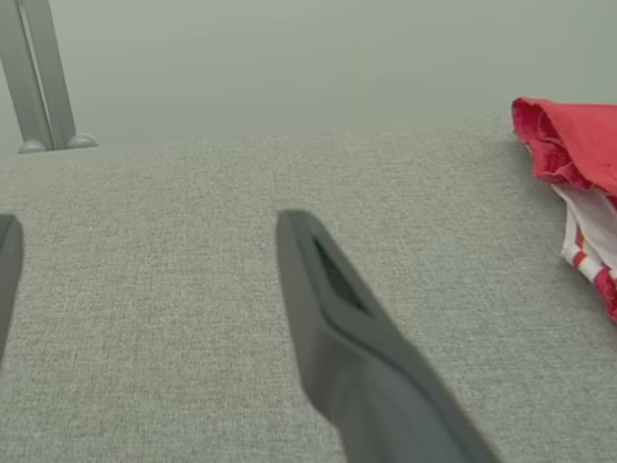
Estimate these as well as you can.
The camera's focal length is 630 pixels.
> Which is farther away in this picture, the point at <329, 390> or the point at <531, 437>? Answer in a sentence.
Between the point at <329, 390> and the point at <531, 437>, the greater distance from the camera belongs to the point at <531, 437>.
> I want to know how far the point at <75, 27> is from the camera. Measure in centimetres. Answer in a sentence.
The point at <75, 27> appears at a camera distance of 70.5 centimetres.
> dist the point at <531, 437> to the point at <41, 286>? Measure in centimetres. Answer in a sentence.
Taking depth into account, the point at <531, 437> and the point at <41, 286> are 21.7 centimetres apart.
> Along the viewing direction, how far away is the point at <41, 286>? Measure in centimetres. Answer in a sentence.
The z-distance from the camera to the point at <41, 286> is 30.4 centimetres.
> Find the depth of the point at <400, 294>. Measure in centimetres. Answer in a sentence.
From the viewpoint of this photo, the point at <400, 294> is 30.9 centimetres away.
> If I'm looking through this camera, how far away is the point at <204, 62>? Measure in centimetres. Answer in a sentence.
The point at <204, 62> has a depth from the camera of 75.7 centimetres.
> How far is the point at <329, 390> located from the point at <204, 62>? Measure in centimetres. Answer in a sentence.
Measured point to point, the point at <329, 390> and the point at <204, 62> are 71.4 centimetres apart.
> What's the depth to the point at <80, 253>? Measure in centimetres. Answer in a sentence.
Along the camera's viewing axis, the point at <80, 253> is 32.9 centimetres out.
